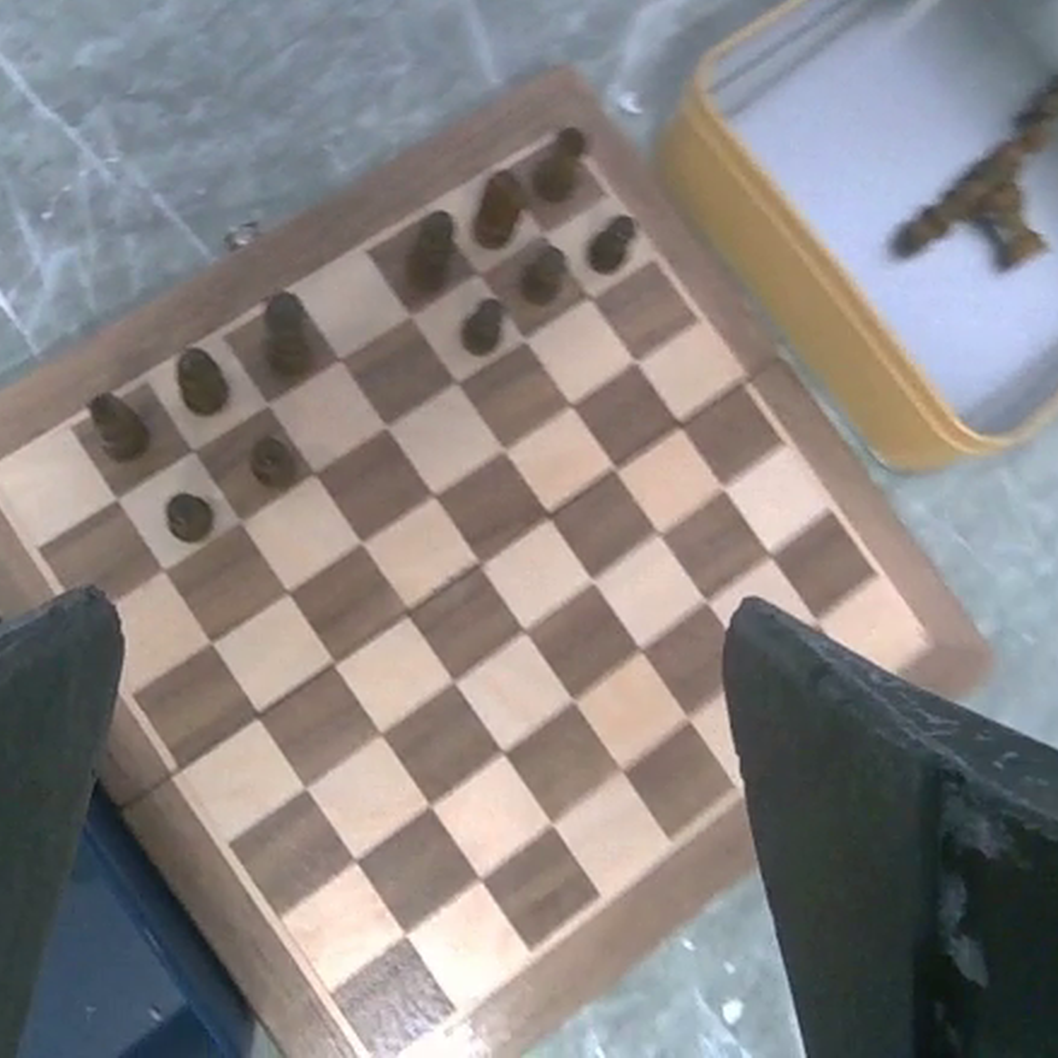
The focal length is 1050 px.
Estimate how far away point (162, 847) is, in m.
0.34
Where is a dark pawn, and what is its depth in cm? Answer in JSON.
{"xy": [203, 384], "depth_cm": 35.0}
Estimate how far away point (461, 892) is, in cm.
35.1
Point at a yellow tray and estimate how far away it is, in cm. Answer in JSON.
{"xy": [863, 92], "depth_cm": 44.9}
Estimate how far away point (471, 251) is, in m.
0.39
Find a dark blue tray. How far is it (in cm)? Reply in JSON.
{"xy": [140, 998], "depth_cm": 35.3}
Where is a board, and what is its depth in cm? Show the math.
Pixel: (422, 770)
Edges: (233, 254), (682, 919)
Apparent span = √((682 - 233)² + (919 - 254)²) = 802 px
Physical span ≈ 28.4 cm
Depth = focal length × physical span / apparent span = 1050 × 28.4 / 802 = 37.2 cm
